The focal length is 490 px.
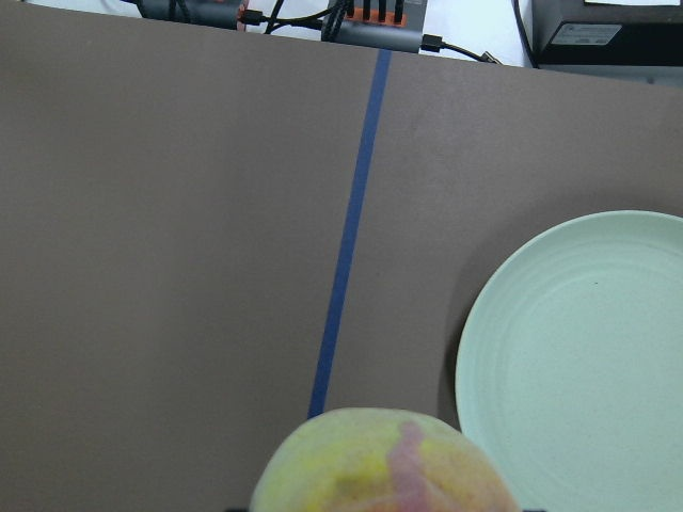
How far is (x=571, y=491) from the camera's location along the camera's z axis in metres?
0.32

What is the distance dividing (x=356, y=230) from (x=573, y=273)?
0.15 meters

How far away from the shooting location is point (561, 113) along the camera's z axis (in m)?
0.37

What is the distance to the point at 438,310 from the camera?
349 millimetres

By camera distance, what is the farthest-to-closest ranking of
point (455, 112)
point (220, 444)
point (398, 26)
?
point (398, 26)
point (455, 112)
point (220, 444)

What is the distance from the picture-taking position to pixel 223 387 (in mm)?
346

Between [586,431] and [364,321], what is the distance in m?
0.17

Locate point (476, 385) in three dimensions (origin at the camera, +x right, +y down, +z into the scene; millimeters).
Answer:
(89, 87, 325)

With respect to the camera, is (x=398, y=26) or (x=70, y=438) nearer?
(x=70, y=438)

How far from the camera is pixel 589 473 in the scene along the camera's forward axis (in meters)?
0.32

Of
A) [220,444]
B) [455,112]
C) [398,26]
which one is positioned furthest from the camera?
[398,26]

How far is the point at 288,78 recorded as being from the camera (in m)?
0.38

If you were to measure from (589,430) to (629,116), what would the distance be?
228 mm

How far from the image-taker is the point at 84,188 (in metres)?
0.37

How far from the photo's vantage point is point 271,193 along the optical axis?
0.36 metres

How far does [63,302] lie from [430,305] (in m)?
0.27

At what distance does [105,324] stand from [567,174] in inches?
13.90

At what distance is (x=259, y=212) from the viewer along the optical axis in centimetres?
36.3

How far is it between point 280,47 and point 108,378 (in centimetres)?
27.7

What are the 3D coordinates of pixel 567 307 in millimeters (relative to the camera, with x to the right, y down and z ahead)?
(156, 37, 340)

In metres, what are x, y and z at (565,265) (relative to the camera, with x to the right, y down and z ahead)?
(0.154, 0.007, 0.339)

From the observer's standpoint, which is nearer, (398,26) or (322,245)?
(322,245)
